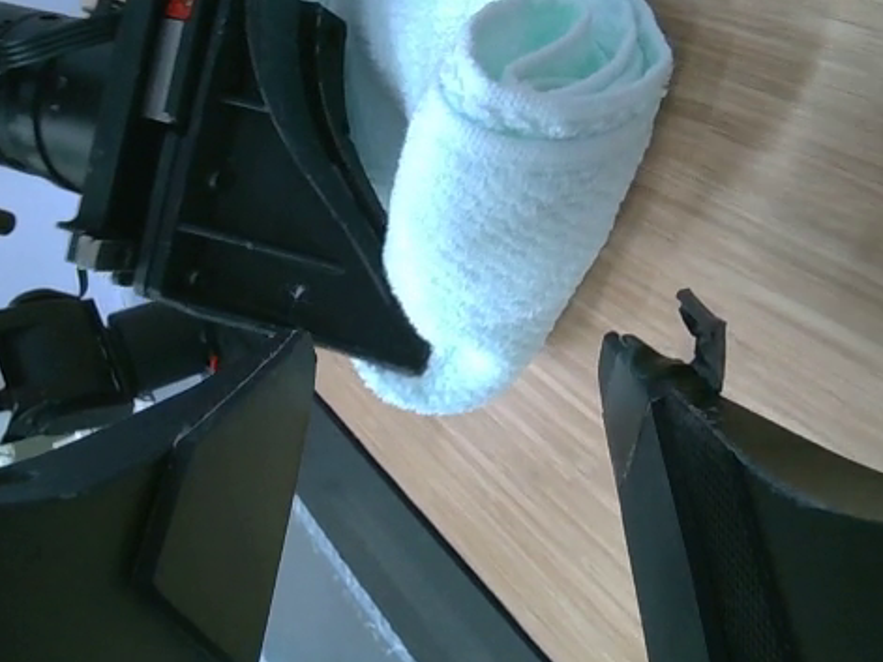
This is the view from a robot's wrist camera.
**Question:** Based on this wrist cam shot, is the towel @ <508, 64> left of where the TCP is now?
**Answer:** No

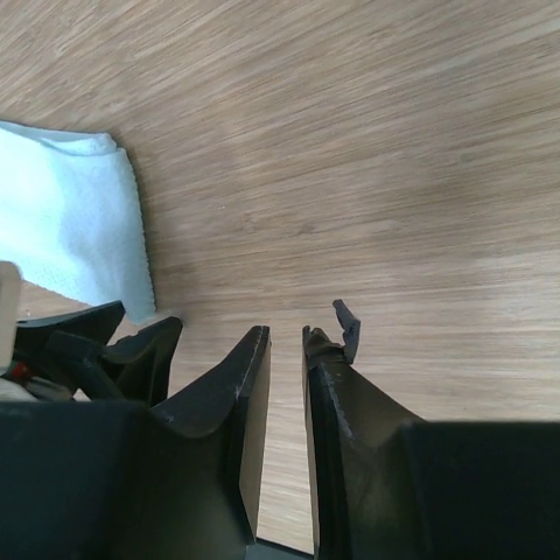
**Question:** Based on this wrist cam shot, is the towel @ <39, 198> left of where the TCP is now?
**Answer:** Yes

